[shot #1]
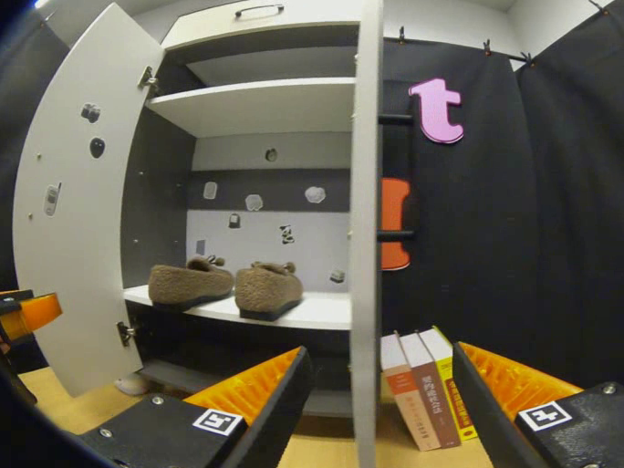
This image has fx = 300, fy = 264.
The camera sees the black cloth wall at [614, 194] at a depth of 466 mm.
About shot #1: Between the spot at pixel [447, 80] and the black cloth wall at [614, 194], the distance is 740 mm.
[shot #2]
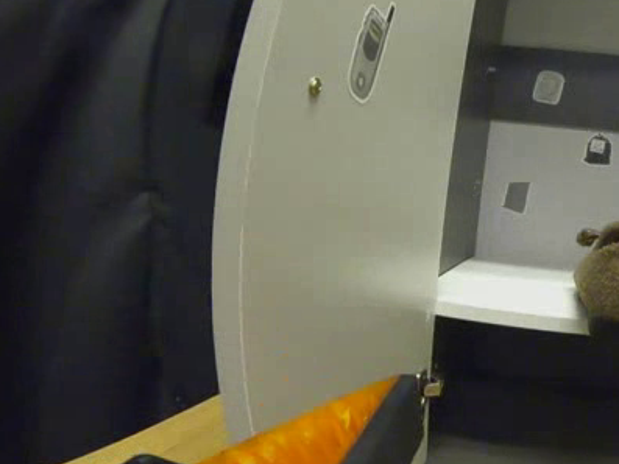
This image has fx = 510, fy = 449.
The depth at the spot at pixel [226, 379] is 218 mm.
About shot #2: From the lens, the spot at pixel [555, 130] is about 643 mm away.
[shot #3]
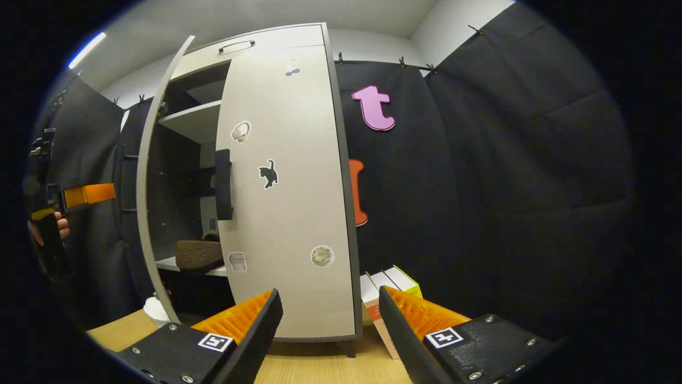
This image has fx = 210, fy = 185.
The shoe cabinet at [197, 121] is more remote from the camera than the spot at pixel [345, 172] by 84 mm.
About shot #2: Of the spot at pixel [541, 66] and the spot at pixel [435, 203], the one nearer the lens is the spot at pixel [435, 203].
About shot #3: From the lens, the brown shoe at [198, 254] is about 362 mm away.
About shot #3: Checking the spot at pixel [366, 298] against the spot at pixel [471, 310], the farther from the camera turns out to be the spot at pixel [471, 310].
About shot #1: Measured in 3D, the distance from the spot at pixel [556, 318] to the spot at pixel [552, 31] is 1820 mm.
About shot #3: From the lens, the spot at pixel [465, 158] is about 855 mm away.
